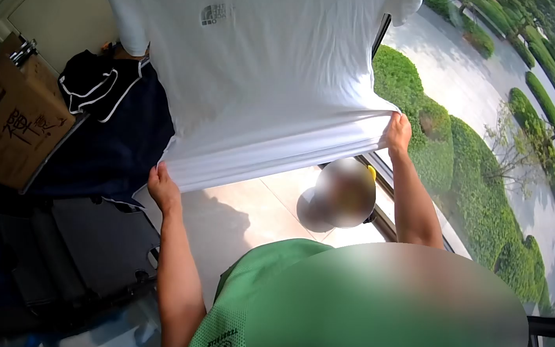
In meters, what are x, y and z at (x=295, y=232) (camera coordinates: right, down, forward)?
(0.101, 0.328, 1.313)

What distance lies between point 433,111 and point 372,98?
5.222 metres

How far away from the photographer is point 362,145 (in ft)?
1.651

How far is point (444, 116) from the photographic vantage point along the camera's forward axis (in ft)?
13.550

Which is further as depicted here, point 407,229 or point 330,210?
point 330,210

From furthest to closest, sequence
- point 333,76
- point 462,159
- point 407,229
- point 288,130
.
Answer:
point 462,159
point 288,130
point 333,76
point 407,229

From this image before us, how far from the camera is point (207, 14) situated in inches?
9.54

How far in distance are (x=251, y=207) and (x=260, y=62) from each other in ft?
3.501

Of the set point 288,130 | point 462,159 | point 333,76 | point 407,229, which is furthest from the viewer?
point 462,159

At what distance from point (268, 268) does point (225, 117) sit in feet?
0.891

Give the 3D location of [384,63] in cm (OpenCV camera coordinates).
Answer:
(193.9, -196.2, 370.1)

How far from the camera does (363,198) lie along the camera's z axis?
1211 millimetres

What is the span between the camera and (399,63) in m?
3.694

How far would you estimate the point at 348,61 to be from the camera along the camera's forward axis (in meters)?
0.381

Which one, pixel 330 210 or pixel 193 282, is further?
pixel 330 210

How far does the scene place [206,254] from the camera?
1.265 meters

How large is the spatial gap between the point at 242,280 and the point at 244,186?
1015mm

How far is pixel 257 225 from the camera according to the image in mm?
1303

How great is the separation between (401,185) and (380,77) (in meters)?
4.005

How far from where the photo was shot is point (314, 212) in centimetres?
130.9

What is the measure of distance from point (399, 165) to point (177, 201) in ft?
1.455

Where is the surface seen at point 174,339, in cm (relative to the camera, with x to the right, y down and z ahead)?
(-12.8, 21.4, 23.6)
